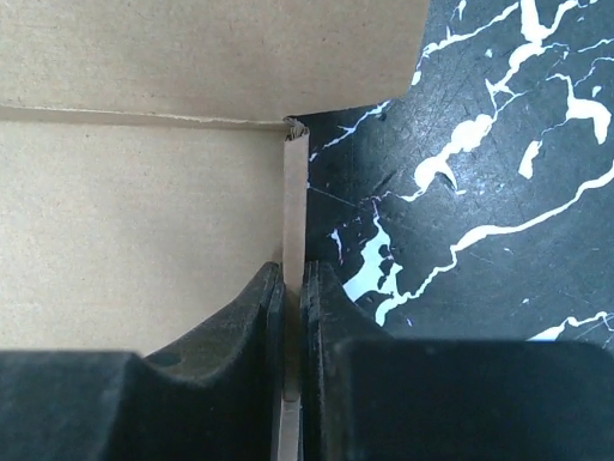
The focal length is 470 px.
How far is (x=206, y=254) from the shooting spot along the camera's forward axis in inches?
5.93

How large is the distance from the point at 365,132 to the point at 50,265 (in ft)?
0.35

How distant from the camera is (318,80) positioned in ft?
0.41

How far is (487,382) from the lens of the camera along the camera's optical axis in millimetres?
32

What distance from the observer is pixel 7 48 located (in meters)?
0.12

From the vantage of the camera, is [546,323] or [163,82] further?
[546,323]

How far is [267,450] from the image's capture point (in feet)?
0.32

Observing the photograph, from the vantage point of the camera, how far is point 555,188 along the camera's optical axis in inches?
5.47

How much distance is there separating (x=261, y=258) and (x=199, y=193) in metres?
0.03

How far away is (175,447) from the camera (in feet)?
0.16

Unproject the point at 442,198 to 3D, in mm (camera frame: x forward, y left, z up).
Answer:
(143, -42, 10)

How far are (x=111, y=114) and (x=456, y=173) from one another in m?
0.10

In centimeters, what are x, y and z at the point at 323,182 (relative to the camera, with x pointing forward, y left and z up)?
(14.6, -0.5, 1.5)

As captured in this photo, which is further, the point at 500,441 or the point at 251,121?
the point at 251,121

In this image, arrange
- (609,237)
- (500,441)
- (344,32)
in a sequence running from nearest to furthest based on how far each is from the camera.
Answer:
1. (500,441)
2. (344,32)
3. (609,237)

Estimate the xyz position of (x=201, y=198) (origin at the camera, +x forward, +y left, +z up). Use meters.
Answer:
(0.145, 0.032, 0.010)

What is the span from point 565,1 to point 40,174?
0.16 meters

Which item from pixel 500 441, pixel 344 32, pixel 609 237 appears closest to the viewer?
pixel 500 441

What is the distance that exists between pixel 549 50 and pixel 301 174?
7.9cm

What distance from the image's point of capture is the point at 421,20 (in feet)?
0.40

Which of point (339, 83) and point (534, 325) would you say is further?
point (534, 325)

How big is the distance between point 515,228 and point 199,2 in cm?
11.1

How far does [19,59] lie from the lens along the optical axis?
12.5 centimetres
